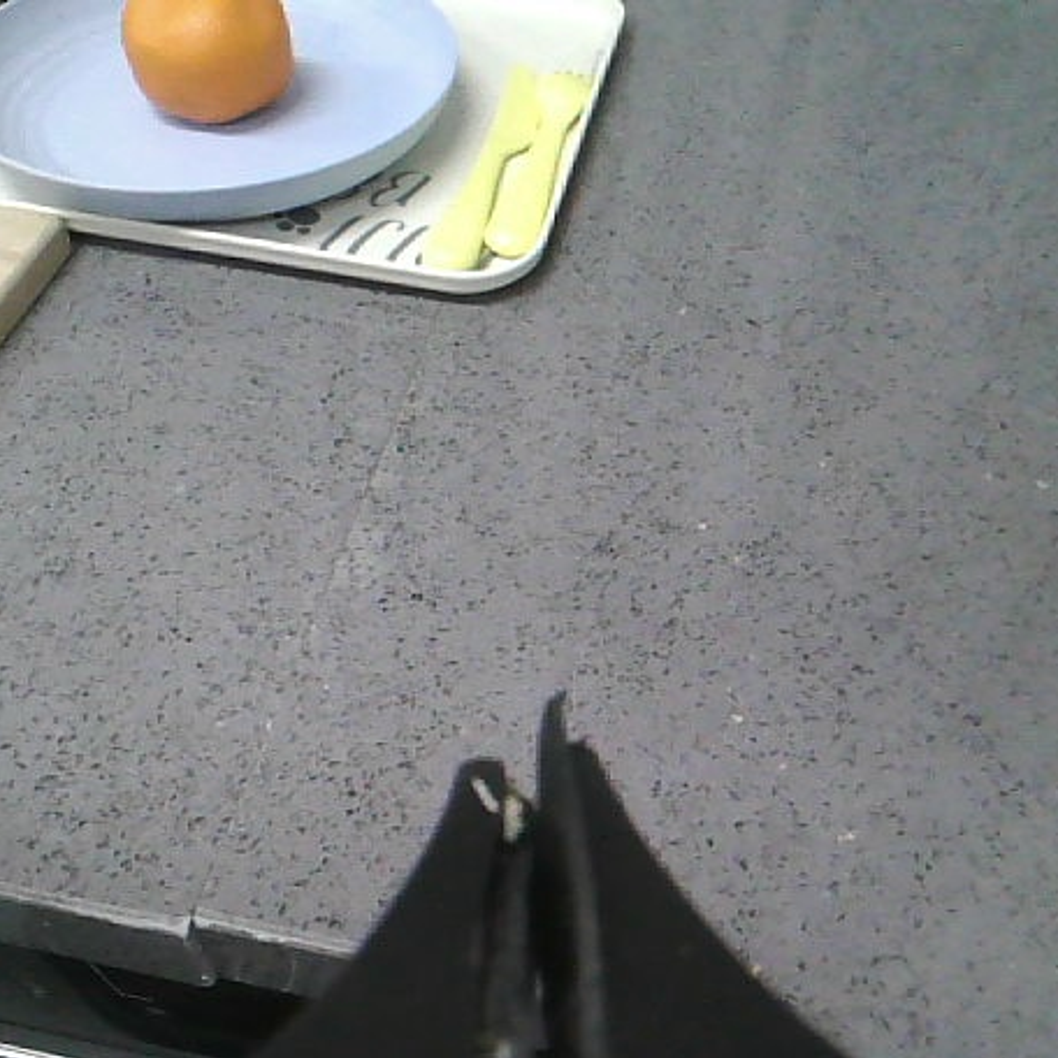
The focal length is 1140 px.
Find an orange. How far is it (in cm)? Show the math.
Location: (209, 59)
Edges: (128, 61), (293, 61)
Size in pixels = 293 − 128 = 165 px
Physical size ≈ 7.0 cm
Depth = focal length × physical size ÷ size in pixels = 1140 × 7.0 ÷ 165 = 48.4 cm
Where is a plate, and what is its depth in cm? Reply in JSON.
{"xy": [45, 98], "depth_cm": 53.8}
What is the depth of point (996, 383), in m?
0.429
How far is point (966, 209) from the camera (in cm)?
50.2
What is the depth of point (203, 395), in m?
0.418
